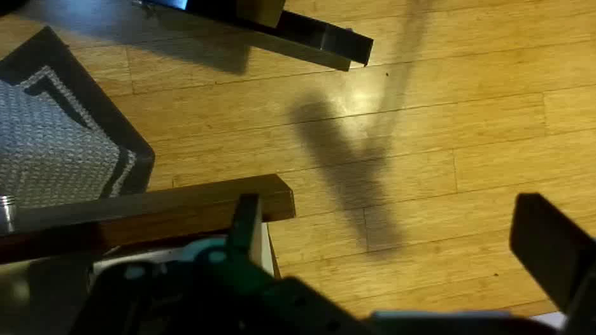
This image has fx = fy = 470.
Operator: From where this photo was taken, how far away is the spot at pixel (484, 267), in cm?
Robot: That's 147.3 cm.
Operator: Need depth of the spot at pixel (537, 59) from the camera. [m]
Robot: 1.436 m or so.
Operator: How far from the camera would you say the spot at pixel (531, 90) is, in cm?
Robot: About 144.1 cm.
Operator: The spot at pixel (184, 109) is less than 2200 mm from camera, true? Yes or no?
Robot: Yes
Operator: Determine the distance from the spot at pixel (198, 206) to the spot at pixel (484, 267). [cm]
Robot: Straight line: 141.2 cm.
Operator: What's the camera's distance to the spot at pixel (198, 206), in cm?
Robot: I'd estimate 24.8 cm.
